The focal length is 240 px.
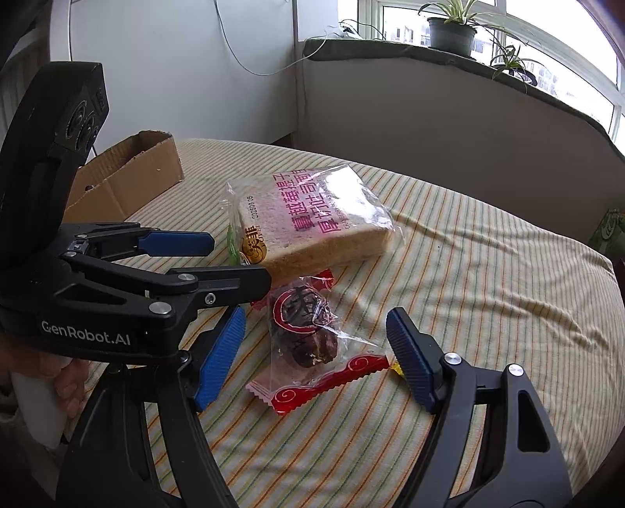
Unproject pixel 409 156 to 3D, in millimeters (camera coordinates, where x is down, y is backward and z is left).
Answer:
(-259, -613, -275)

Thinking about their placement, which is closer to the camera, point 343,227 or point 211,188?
point 343,227

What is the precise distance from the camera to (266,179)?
179mm

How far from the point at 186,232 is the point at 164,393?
0.419ft

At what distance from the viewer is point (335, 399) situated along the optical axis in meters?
0.109

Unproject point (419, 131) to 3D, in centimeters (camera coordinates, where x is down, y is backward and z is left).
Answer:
(-31.2, -55.0, -28.6)

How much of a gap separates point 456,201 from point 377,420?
0.228 metres

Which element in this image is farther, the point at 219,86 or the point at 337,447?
the point at 219,86

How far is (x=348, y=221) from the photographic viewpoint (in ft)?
0.524

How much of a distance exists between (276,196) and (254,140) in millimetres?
535

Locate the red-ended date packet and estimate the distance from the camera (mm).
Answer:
[312, 344], 102 mm

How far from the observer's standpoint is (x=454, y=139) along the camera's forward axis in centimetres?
50.9

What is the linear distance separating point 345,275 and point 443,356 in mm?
100

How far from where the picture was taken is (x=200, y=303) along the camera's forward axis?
0.087 meters

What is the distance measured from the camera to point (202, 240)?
0.166 m

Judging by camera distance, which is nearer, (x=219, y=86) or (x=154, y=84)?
(x=154, y=84)

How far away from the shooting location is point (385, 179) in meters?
0.256

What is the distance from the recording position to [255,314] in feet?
0.481
